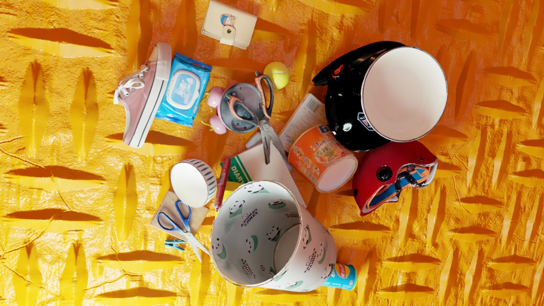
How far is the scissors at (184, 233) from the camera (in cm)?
96.3
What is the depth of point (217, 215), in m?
0.938
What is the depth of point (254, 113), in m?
0.908
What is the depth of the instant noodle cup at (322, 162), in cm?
95.8
